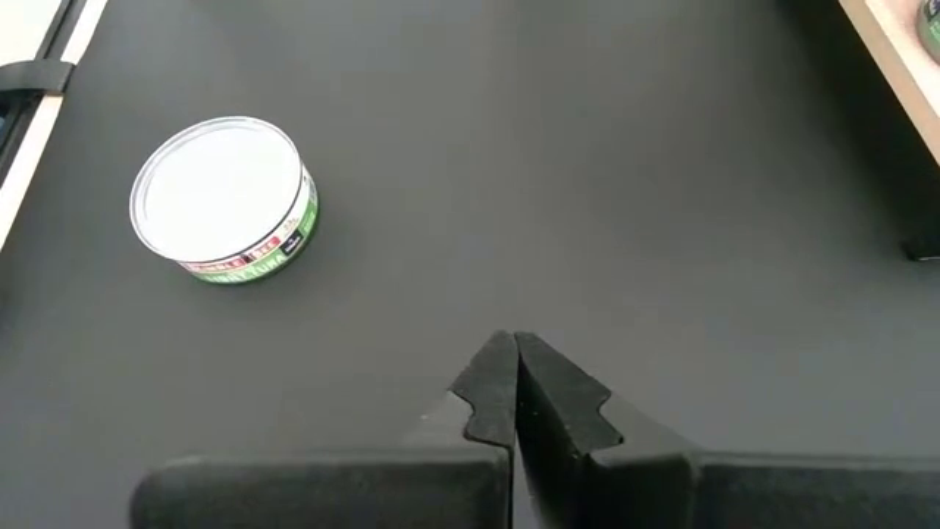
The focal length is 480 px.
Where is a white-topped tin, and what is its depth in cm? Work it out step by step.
Location: (223, 196)
Edges: (144, 243), (301, 164)
Size in the image = sqrt((301 - 144)**2 + (243 - 164)**2) = 176 px
Actual size ~ 8.3 cm
Depth = focal length * actual size / size in the image = 480 * 8.3 / 176 = 22.6 cm
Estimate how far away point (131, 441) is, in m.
0.221
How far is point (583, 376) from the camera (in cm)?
8.0
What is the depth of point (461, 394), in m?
0.073
